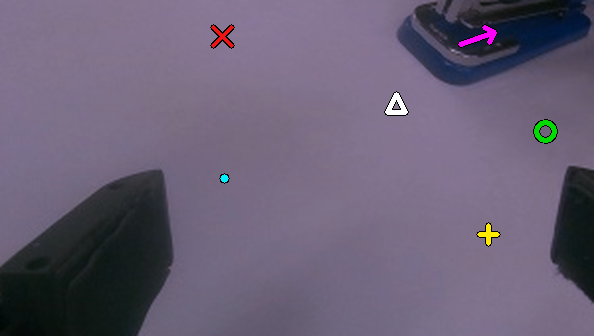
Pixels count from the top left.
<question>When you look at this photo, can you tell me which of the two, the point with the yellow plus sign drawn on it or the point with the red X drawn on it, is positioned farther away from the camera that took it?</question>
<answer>the point with the red X drawn on it</answer>
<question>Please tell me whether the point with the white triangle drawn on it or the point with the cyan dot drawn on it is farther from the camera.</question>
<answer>the point with the white triangle drawn on it</answer>
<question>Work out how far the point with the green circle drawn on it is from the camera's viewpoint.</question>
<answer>21.5 cm</answer>
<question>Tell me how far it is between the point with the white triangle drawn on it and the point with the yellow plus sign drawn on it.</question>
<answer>7.8 cm</answer>
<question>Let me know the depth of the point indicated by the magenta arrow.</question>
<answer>23.5 cm</answer>
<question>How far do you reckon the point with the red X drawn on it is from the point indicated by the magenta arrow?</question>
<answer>15.1 cm</answer>
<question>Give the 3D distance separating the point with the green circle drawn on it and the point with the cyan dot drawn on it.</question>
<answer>16.4 cm</answer>
